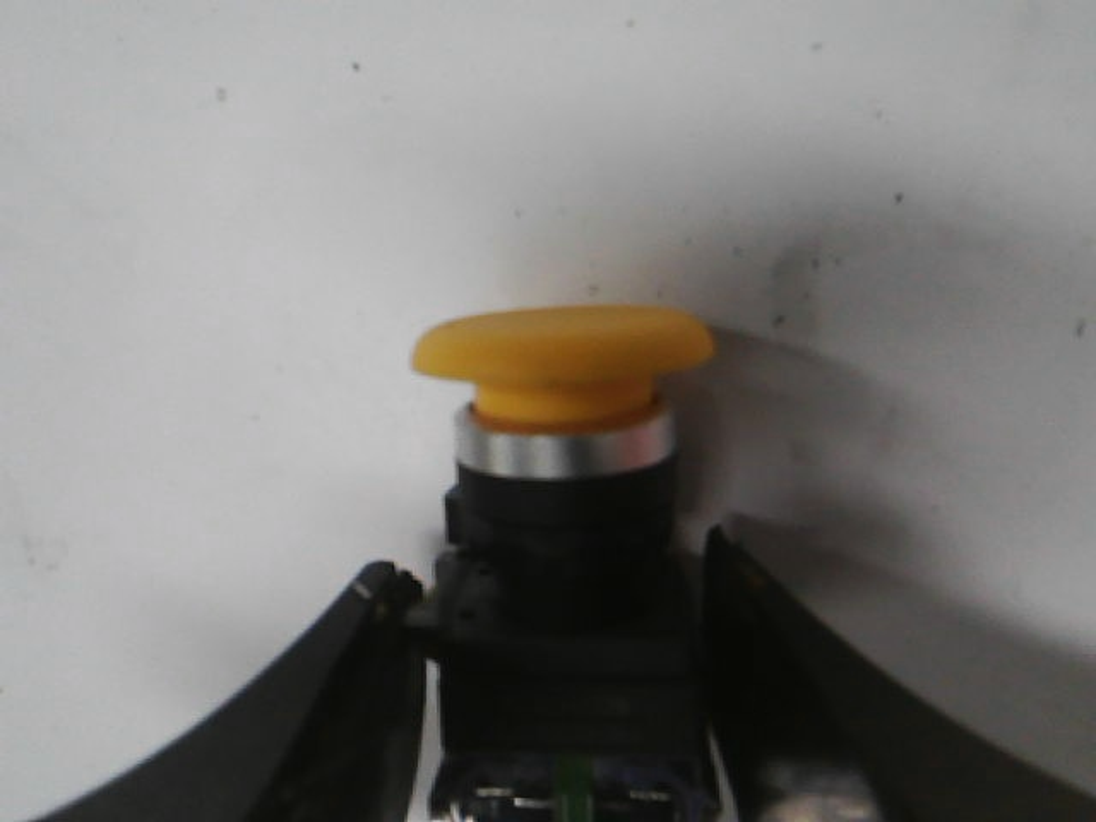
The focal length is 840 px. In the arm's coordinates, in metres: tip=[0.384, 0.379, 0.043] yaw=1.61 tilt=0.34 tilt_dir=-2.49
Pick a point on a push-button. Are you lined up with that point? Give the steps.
Push-button: pixel (562, 497)
Going straight down, the gripper lands at: (564, 622)
Error right in the image ~ 0.004 m
Error up in the image ~ 0.021 m
Image right, in the arm's axes = (cos(yaw), sin(yaw)) = (cos(1.61), sin(1.61)) = (-0.039, 0.999)
Image up, in the arm's axes = (-sin(yaw), cos(yaw)) = (-0.999, -0.039)
Move = error right * image right + error up * image up = 0.004 * (-0.039, 0.999) + 0.021 * (-0.999, -0.039) = (-0.021, 0.003) m
Goal = tip + move = (0.384, 0.379) + (-0.021, 0.003) = (0.363, 0.382) m
Length of the move = sqrt((-0.021)**2 + 0.003**2) = 0.021 m
Lined up (within 0.02 m)? 0.021 >= 0.02, so no
